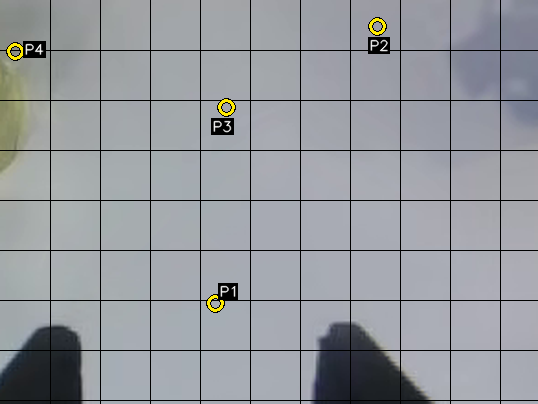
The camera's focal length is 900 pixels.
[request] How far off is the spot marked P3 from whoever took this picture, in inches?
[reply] 17.7 inches
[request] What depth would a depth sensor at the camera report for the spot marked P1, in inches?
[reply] 17.3 inches
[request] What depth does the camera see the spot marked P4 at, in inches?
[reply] 17.6 inches
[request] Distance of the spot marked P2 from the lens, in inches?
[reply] 18.1 inches
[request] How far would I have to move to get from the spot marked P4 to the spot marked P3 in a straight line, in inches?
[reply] 4.4 inches
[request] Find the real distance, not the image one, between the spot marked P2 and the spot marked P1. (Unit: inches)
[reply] 6.3 inches
